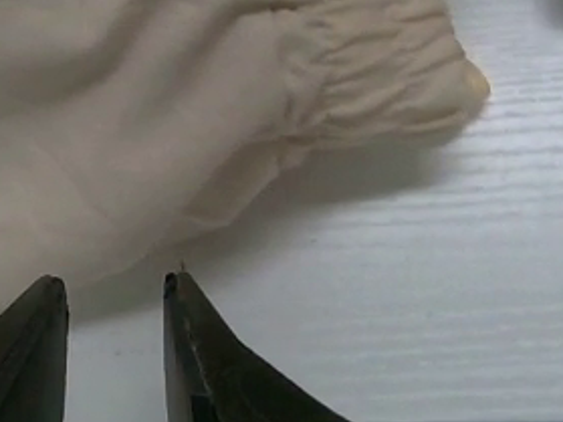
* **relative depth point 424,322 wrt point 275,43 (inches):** 2
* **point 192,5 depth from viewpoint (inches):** 6
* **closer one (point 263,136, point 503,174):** point 263,136
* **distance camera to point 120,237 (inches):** 7
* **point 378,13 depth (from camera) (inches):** 7
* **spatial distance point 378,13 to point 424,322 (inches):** 3
